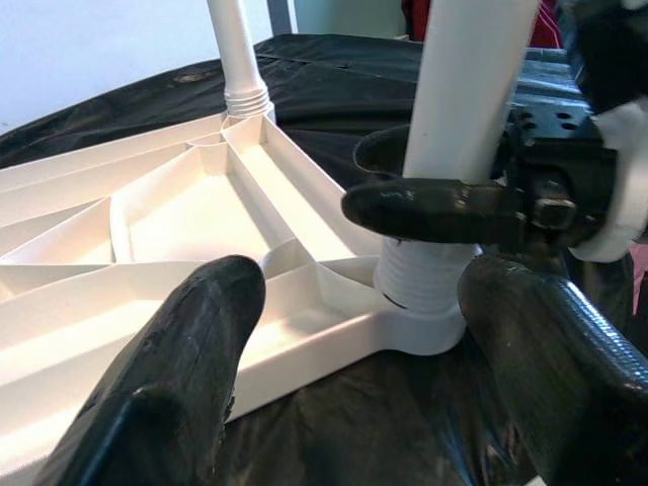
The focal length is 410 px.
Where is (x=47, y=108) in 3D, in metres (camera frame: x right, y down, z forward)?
(-0.378, -0.178, 0.553)

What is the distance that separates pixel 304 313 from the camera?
227 millimetres

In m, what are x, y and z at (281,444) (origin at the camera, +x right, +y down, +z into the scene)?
(-0.021, 0.093, 0.189)

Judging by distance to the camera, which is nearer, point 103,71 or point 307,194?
point 307,194

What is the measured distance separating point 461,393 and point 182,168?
27.8 centimetres

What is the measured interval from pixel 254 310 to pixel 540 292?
5.9cm

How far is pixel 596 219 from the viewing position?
157 millimetres

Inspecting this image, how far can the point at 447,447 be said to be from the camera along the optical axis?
179 mm

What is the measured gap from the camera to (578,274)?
25.9cm

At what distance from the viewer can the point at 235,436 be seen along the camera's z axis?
0.639 ft

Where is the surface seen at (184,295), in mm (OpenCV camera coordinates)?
(-26, 10, 75)

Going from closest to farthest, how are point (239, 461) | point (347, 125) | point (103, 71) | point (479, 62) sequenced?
point (479, 62) → point (239, 461) → point (347, 125) → point (103, 71)

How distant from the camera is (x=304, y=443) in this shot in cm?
18.8

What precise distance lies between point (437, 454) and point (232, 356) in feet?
0.443

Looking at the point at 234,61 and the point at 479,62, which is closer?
the point at 479,62

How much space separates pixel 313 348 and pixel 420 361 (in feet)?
0.192

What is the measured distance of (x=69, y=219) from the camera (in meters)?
0.275

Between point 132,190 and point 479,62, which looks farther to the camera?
point 132,190

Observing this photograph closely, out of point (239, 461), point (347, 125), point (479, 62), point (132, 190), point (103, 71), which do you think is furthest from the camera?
point (103, 71)

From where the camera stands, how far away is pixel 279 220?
271mm

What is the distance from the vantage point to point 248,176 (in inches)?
12.85

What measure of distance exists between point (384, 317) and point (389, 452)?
0.061 metres

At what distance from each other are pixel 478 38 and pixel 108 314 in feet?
0.729
